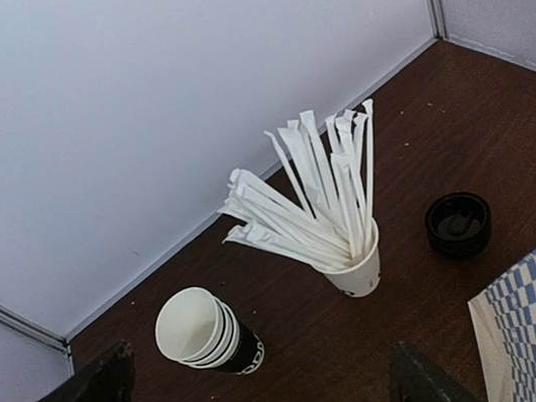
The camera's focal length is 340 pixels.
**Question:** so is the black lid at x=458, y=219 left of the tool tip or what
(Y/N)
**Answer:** N

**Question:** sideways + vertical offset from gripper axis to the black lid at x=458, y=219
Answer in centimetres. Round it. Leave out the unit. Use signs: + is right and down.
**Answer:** (26, 12)

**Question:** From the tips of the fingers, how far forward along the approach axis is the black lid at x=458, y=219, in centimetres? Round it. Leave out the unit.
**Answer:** 28

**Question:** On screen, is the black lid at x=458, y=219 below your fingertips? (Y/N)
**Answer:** N

